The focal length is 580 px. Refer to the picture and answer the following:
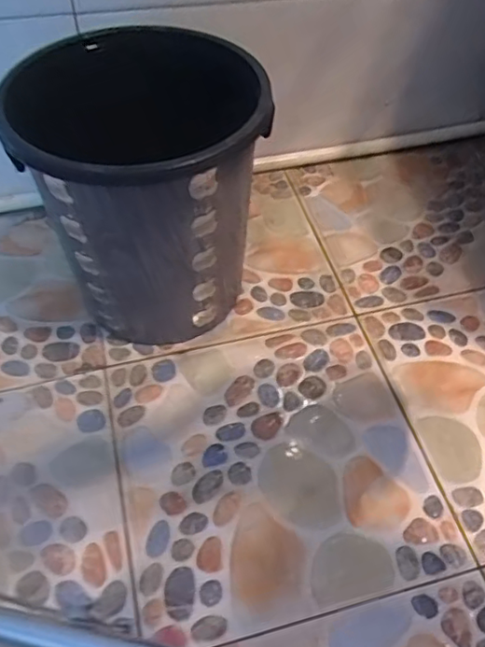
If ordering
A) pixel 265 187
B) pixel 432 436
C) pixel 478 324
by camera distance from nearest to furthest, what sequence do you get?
pixel 432 436, pixel 478 324, pixel 265 187

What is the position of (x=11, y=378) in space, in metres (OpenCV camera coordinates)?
(-0.258, 0.061, 0.655)

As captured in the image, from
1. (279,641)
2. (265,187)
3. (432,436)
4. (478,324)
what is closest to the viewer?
(279,641)

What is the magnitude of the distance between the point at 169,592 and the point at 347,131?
0.685 metres

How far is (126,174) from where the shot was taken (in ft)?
1.483

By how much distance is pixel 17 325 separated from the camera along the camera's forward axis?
695 mm

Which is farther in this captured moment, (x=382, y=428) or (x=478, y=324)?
(x=478, y=324)

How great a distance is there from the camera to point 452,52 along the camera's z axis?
32.38 inches

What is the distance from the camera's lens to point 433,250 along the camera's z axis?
772 millimetres

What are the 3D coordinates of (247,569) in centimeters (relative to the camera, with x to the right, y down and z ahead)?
(0.5, 21.5, 51.4)

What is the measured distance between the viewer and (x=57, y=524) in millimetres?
549

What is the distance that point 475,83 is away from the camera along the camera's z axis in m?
0.863

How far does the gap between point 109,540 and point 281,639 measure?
175mm

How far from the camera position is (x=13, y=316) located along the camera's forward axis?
0.703 m

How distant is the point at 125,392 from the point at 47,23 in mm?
434

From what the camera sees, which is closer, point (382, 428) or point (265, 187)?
point (382, 428)

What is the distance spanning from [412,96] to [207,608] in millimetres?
744

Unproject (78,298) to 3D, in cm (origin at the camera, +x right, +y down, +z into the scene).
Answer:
(-19.9, -3.1, 71.1)

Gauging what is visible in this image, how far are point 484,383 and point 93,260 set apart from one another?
43.6 centimetres

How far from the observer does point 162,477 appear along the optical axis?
0.578 m

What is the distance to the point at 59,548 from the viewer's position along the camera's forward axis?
534 mm

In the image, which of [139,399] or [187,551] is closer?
[187,551]

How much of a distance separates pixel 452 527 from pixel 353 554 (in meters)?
0.099
